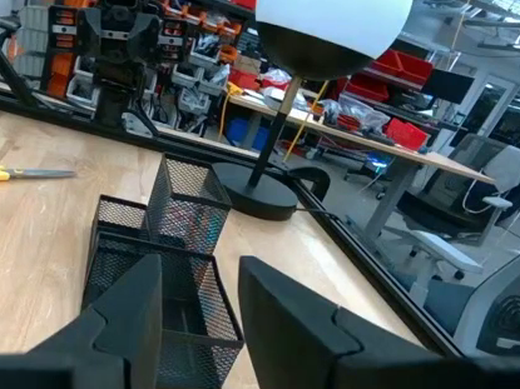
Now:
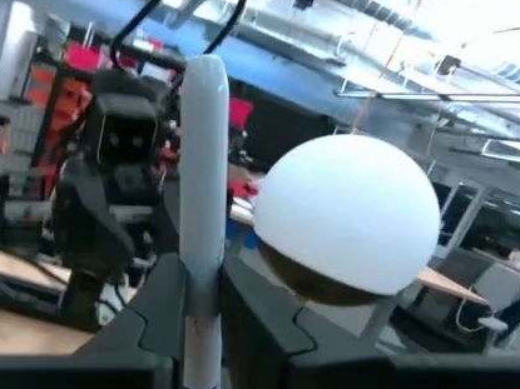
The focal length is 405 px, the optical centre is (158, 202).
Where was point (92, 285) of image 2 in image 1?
[118, 98]
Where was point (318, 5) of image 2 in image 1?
out of view
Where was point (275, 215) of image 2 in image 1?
out of view
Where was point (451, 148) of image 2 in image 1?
[481, 43]
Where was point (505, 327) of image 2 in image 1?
[510, 205]
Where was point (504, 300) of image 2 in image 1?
[512, 180]
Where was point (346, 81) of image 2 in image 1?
out of view
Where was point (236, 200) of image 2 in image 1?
[248, 92]
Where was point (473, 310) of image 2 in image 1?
[479, 192]
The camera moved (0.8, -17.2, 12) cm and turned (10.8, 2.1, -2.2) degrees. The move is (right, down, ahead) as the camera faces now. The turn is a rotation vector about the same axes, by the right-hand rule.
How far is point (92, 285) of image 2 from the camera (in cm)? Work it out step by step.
Match in image 1: (118, 98)
Lens distortion: small
Without the rotation = (118, 98) rotated by (-10.8, -2.1, 2.2) degrees = (107, 175)
Shift in y = 175 - 285 = -110 px
Pixels from centre = 175 - 202 = -27 px
Depth = (focal length * move down - pixels from centre * move ahead) / shift = (405 * (-17.2) - (-27) * 12) / (-110) = (-6966 - (-324)) / (-110) = -6642 / (-110) = 60.4 cm
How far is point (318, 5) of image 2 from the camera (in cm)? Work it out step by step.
Match in image 1: out of view, so can't triangulate
Depth: about 433.2 cm
